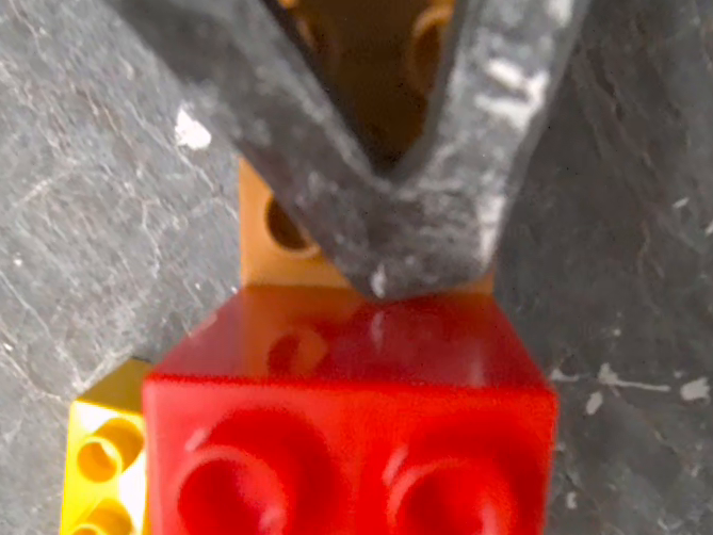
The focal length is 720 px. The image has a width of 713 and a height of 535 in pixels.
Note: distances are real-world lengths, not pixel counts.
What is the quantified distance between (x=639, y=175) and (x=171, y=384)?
11.5 centimetres

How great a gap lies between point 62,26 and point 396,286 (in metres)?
0.101

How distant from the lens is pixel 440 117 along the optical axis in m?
0.068

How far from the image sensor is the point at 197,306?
0.498 feet

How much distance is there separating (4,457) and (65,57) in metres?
0.082

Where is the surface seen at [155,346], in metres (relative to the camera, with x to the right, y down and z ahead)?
(-0.043, 0.017, 0.153)

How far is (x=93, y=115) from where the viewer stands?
0.149m

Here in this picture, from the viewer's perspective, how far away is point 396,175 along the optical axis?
0.074 meters

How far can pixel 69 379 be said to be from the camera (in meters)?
0.156

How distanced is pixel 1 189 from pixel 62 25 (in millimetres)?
33

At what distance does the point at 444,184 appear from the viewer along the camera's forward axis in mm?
72

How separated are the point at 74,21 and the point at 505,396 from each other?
12.5 centimetres

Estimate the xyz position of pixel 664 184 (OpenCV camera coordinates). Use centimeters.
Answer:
(5.9, -1.3, 14.3)

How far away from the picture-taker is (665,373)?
0.147 m

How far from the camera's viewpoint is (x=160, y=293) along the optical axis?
152 millimetres

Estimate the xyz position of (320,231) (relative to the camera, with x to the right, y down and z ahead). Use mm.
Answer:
(-4, -3, 76)

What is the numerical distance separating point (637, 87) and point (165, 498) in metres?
0.119

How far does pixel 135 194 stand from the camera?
15.0 cm
